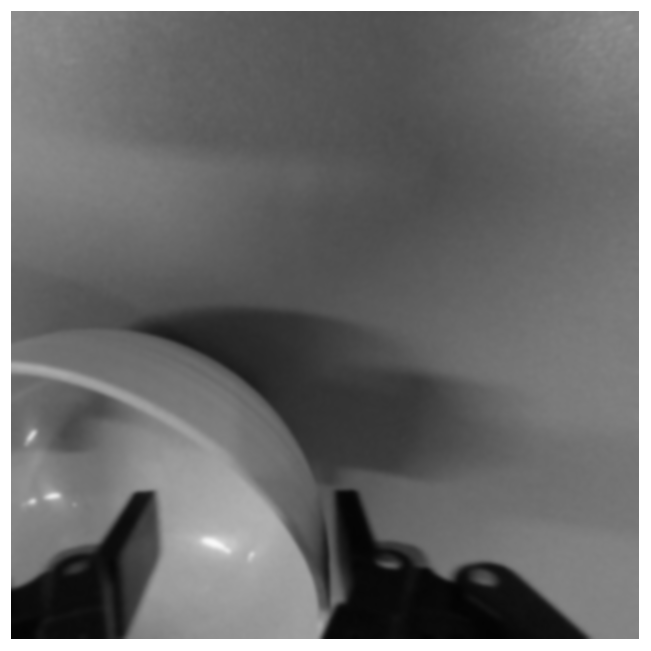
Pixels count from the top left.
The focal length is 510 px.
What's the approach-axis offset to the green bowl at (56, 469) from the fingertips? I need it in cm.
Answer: roughly 3.4 cm
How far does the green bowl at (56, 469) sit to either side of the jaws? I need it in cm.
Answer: 7.6 cm to the left
